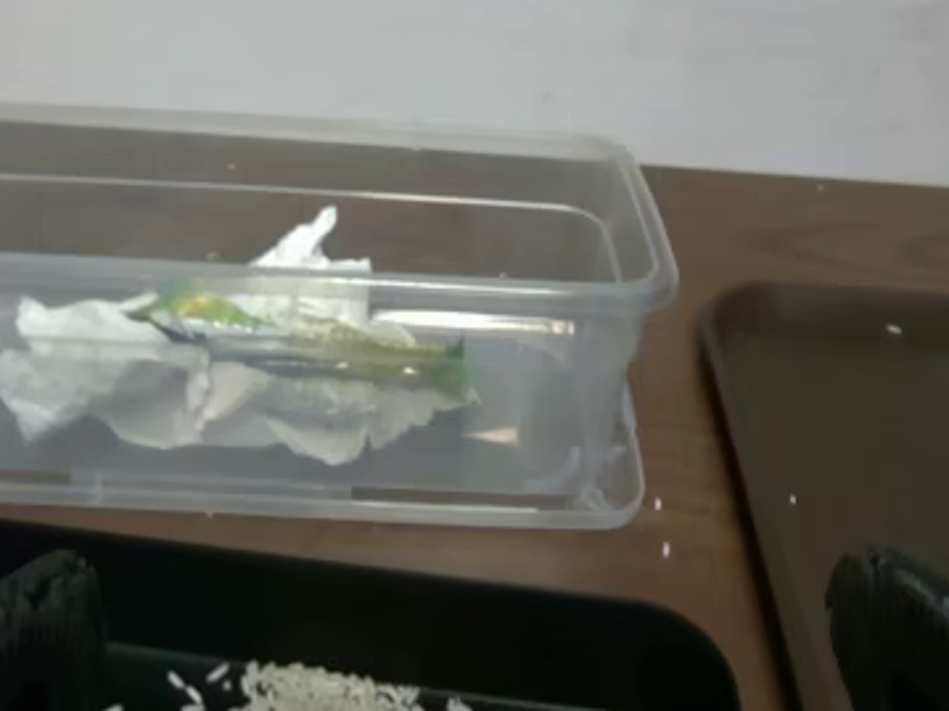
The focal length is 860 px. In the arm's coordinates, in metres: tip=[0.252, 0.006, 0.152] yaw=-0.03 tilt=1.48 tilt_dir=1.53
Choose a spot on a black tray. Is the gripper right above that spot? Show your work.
Black tray: pixel (572, 667)
Where the gripper would land: below the image
Error right in the image ≈ 0.043 m
Error up in the image ≈ 0.091 m
Image right, in the arm's axes = (cos(yaw), sin(yaw)) = (cos(-0.03), sin(-0.03)) = (1.000, -0.030)
Image up, in the arm's axes = (-sin(yaw), cos(yaw)) = (0.030, 1.000)
Move = error right × image right + error up × image up = 0.043 × (1.000, -0.030) + 0.091 × (0.030, 1.000) = (0.046, 0.090) m
Goal = tip + move = (0.252, 0.006) + (0.046, 0.090) = (0.298, 0.096) m
Length of the move = √(0.046² + 0.090²) = 0.101 m
Lined up (within 0.02 m)? 0.101 ≥ 0.02, so no
